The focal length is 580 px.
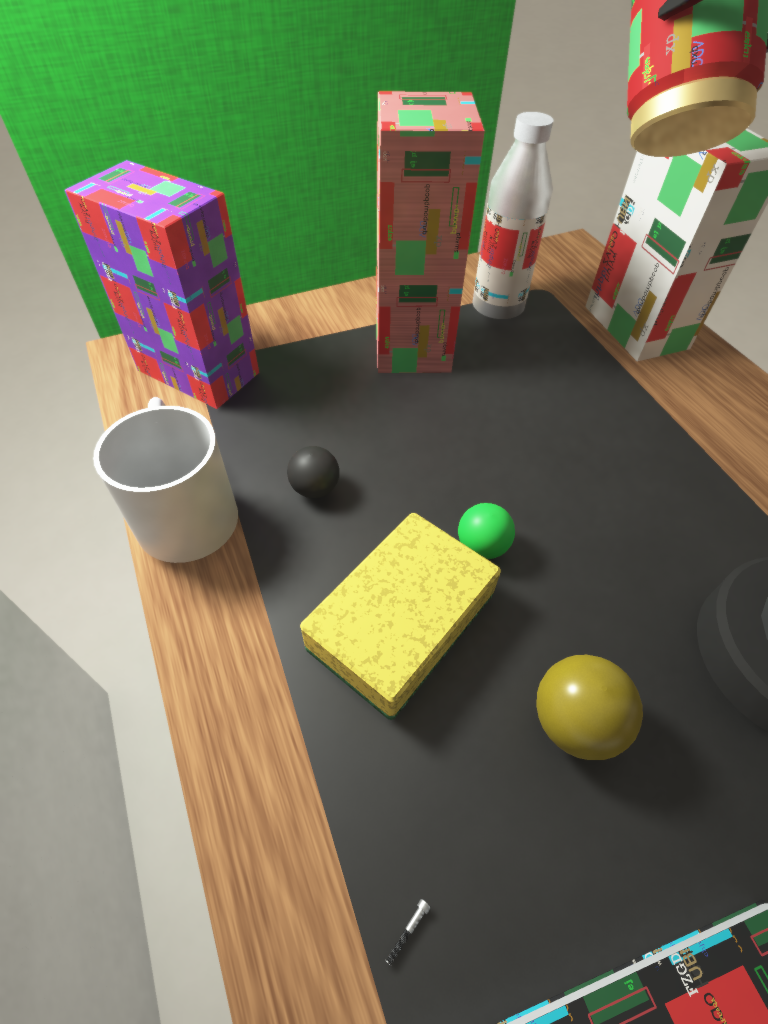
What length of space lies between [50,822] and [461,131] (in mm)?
838

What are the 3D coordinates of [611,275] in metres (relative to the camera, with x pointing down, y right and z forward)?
(-0.231, 0.222, 0.562)

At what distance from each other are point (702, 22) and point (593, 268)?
35.0 centimetres

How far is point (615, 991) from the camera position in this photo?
9.82 inches

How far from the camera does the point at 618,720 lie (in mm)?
300

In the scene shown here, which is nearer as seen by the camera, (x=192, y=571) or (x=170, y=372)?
(x=192, y=571)

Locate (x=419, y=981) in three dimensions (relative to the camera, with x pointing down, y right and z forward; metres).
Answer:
(0.224, 0.017, 0.275)

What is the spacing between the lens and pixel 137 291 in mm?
448

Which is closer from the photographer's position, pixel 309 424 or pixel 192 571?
pixel 192 571

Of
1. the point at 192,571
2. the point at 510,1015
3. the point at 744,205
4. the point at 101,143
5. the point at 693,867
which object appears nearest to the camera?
the point at 510,1015

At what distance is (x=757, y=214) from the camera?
1.526 feet

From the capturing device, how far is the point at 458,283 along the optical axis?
18.50 inches

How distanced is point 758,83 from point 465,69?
0.54 meters

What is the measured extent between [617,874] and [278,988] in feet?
0.59

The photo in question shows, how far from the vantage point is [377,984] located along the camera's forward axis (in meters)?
0.27

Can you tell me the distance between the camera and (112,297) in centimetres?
47.3

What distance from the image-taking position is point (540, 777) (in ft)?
1.08

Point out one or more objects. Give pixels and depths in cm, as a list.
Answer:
- box (423, 224): 43.1 cm
- bottle (515, 220): 51.6 cm
